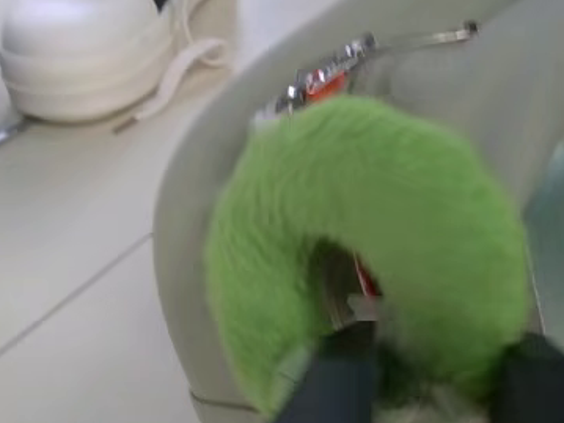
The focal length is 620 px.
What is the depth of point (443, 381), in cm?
8.6
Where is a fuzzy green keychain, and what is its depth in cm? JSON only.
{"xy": [385, 225], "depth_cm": 8.1}
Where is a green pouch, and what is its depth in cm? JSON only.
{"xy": [558, 93], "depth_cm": 11.4}
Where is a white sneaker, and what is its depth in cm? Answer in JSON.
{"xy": [118, 7], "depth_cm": 36.1}
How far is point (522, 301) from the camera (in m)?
0.08
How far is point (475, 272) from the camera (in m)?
0.08
